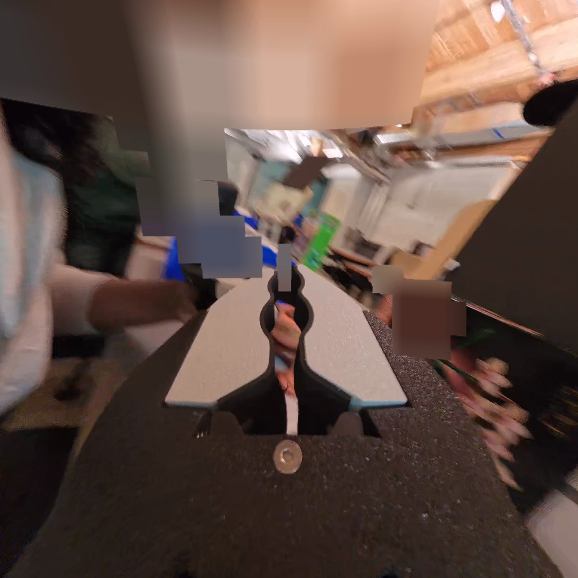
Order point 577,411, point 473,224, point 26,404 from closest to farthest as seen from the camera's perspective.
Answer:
point 577,411, point 473,224, point 26,404

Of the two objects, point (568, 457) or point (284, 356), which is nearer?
point (568, 457)

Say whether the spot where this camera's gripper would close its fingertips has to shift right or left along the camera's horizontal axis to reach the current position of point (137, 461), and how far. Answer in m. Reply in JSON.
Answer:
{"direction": "left", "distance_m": 0.031}

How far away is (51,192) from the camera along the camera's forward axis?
0.579 ft

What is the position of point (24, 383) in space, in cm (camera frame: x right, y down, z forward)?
(-20.8, 7.5, 19.1)

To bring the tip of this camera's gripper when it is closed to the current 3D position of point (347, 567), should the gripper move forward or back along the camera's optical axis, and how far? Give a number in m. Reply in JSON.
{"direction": "back", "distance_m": 0.106}

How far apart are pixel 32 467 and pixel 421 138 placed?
4.754 metres

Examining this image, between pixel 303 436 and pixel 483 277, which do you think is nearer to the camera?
pixel 303 436

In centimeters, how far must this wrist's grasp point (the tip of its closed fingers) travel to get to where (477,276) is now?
42.7

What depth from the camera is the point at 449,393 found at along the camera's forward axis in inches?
2.58

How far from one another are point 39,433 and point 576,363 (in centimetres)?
61.1

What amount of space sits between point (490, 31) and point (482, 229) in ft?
12.821

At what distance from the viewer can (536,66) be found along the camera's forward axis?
7.553 ft

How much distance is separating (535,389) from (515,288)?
0.617ft

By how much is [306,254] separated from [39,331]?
0.968 m

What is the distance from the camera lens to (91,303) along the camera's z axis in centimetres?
28.0

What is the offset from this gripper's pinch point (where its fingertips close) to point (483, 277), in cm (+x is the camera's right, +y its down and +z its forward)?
(33.2, -0.9, 26.8)

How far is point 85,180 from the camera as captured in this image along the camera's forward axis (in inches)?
7.23

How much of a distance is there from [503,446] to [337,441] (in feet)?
1.101

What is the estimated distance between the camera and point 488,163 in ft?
13.944

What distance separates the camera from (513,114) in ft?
8.832

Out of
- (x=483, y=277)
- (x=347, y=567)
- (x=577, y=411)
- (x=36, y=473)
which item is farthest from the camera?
(x=483, y=277)

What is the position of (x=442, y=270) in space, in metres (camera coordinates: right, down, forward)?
(0.295, -0.036, 0.467)

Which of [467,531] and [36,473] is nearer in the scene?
[467,531]

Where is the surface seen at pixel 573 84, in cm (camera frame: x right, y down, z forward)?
(132.5, -95.3, 113.1)

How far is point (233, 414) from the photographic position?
65 mm

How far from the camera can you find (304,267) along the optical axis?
0.123m
